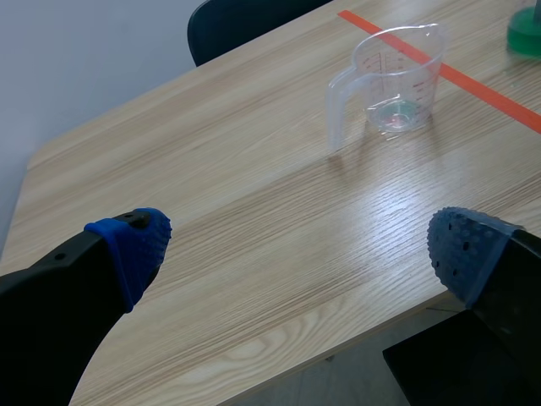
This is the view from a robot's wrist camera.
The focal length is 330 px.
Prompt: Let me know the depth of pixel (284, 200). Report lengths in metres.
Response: 0.377 m

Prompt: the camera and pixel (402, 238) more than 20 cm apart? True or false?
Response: True

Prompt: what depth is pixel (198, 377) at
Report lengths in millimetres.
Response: 286 mm

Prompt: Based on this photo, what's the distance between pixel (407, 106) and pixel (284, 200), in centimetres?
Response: 16.6 cm

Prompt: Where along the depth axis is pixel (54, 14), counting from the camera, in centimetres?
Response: 67.3 cm

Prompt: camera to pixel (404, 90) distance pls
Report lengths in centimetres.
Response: 33.3 cm

